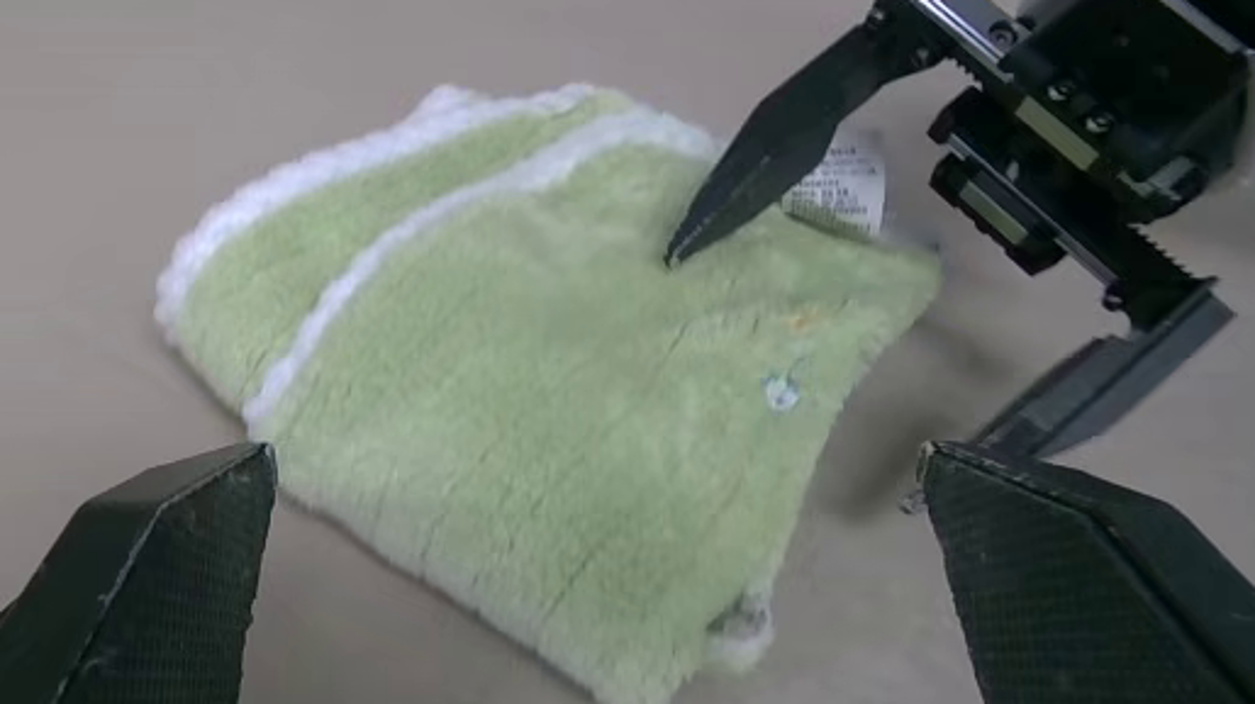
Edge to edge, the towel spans 13.4 cm.
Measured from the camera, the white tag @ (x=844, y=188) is 22.7 cm away.
